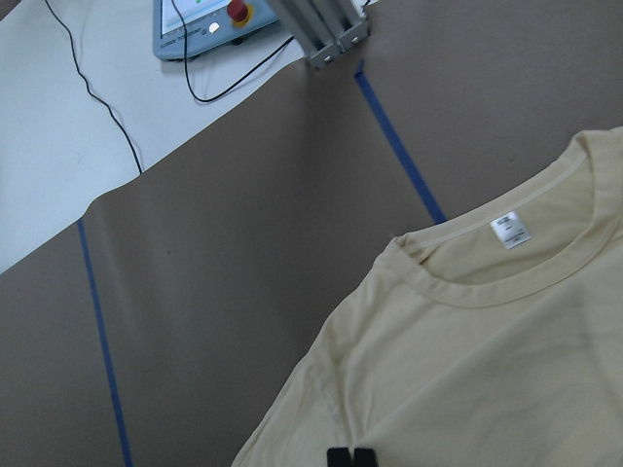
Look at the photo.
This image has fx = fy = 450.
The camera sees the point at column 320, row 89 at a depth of 0.465 metres.
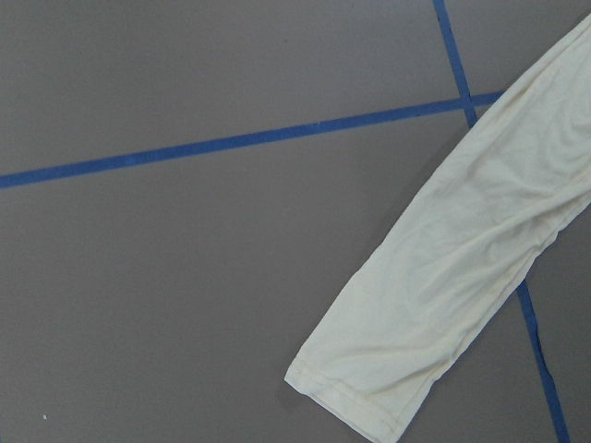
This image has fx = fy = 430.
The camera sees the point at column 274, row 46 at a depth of 0.357 metres.
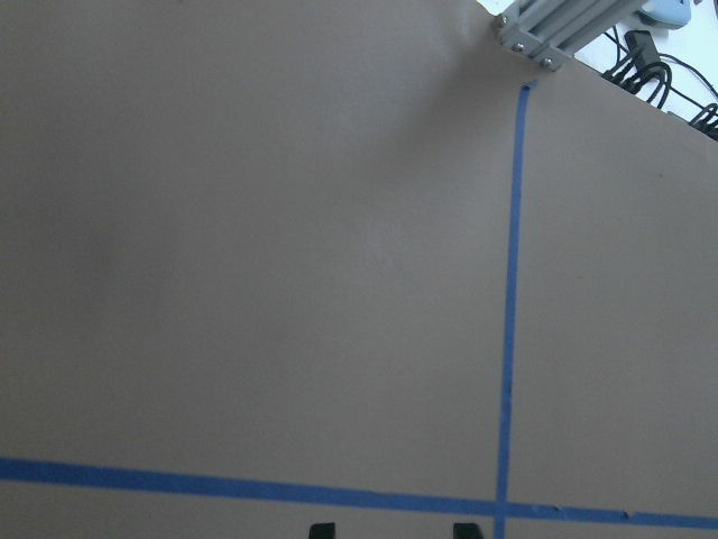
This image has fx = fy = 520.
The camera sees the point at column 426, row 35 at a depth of 0.417 metres.
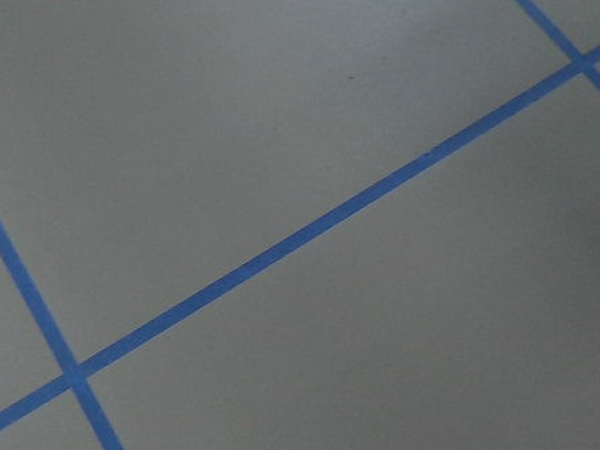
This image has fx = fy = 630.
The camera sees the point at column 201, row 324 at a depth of 0.388 metres.
